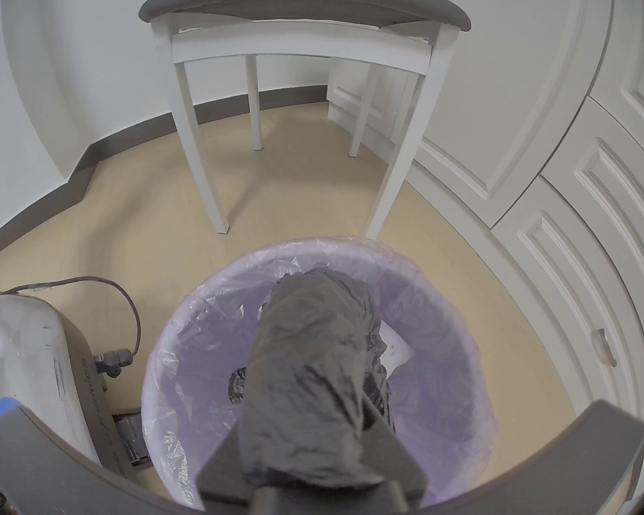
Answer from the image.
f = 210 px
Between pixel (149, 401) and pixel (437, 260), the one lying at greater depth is pixel (437, 260).
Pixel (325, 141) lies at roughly 28 in from the camera.
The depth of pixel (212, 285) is 5 in.
